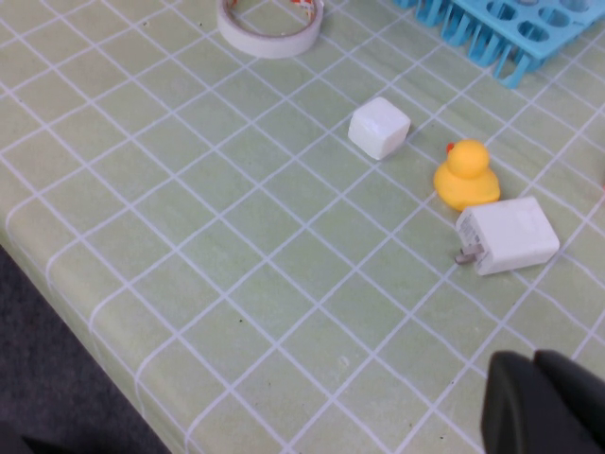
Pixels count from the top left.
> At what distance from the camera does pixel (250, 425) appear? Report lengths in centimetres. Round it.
I'd say 35 cm.
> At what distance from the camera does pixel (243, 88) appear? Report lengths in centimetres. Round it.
I'd say 49 cm.
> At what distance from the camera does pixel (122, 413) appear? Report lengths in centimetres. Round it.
I'd say 109 cm.
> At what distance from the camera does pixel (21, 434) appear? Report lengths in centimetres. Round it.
I'd say 105 cm.
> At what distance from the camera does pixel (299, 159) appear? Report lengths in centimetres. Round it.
I'd say 46 cm.
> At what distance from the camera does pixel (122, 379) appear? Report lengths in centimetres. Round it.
I'd say 39 cm.
